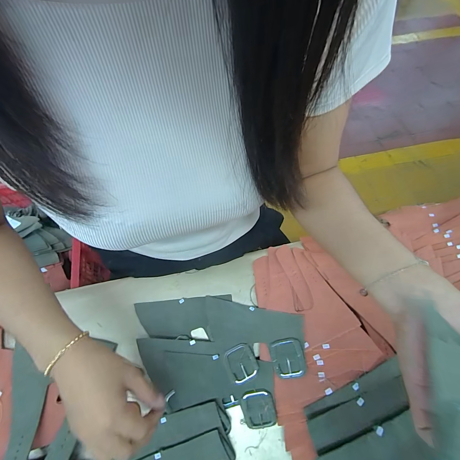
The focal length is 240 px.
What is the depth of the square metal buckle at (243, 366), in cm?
34.8
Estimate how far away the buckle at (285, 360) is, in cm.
33.5
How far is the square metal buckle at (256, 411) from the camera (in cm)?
33.1
